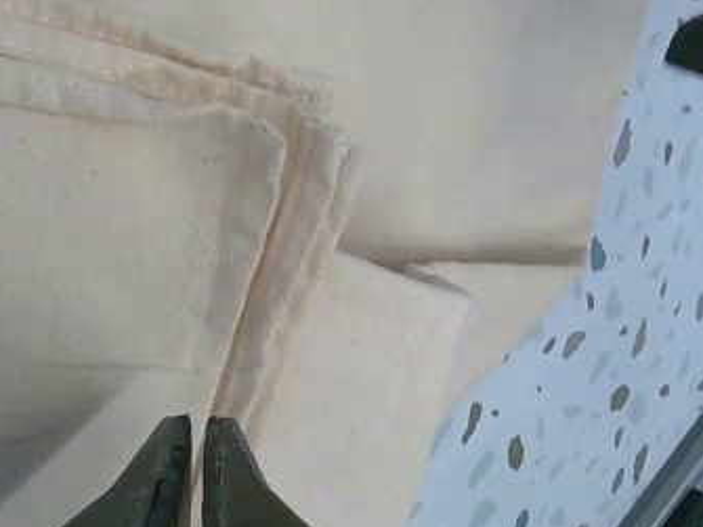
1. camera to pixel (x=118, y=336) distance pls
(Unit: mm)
It's about 170 mm away.
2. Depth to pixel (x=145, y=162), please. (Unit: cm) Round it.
Depth: 17 cm.
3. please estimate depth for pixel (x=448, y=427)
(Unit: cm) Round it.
It's about 35 cm away.
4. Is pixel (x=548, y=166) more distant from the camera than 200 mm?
yes
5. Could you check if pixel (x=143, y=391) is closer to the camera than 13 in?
yes
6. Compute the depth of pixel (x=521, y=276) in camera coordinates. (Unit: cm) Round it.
About 35 cm from the camera.
